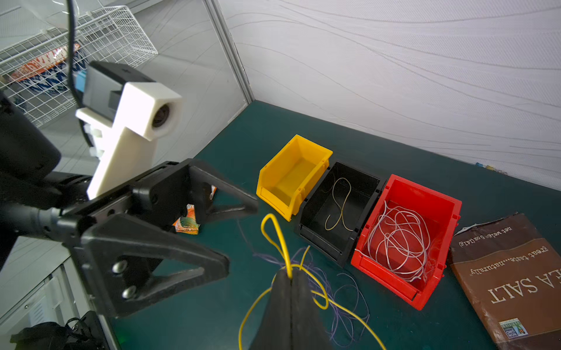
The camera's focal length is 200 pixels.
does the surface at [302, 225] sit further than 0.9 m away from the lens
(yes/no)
no
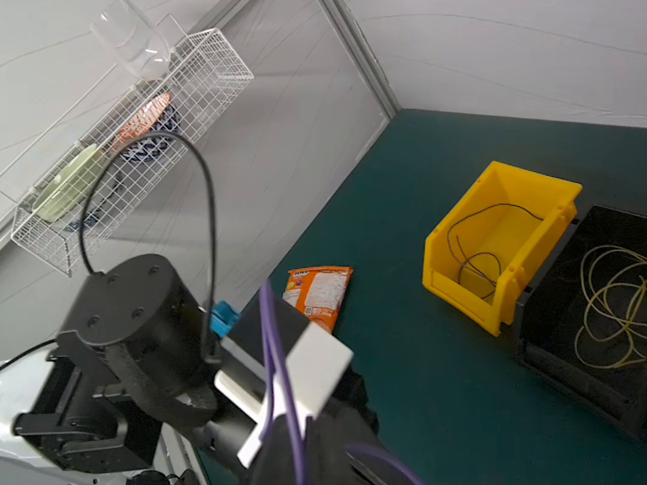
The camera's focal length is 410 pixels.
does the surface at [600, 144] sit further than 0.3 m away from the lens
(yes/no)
yes
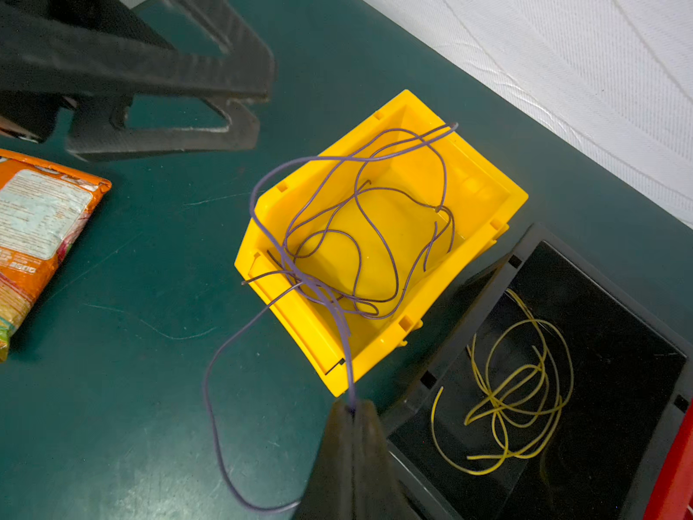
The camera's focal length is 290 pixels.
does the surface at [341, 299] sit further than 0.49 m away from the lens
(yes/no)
no
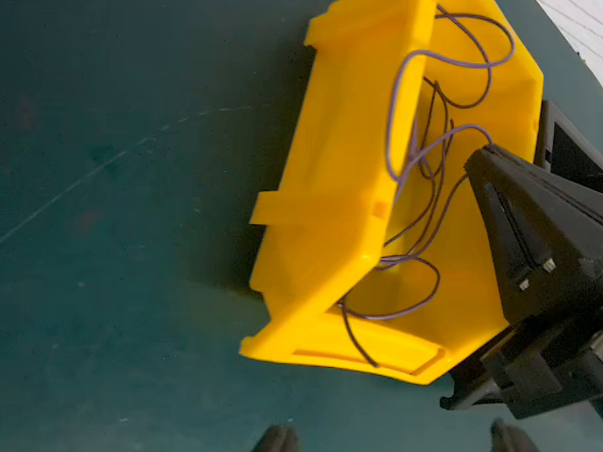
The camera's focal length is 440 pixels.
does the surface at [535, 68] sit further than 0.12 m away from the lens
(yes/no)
yes
